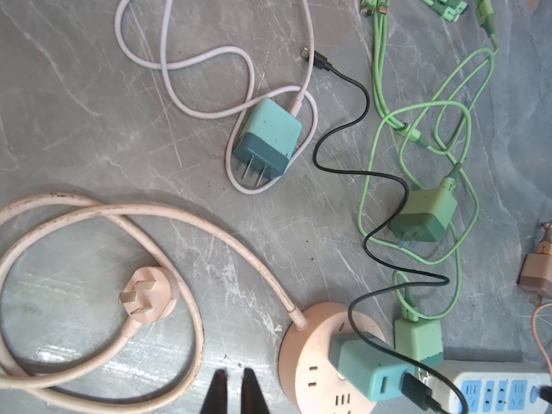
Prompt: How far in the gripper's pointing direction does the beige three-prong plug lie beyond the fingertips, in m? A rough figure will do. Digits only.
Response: 0.08

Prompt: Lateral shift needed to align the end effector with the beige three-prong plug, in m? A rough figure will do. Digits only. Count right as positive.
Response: -0.06

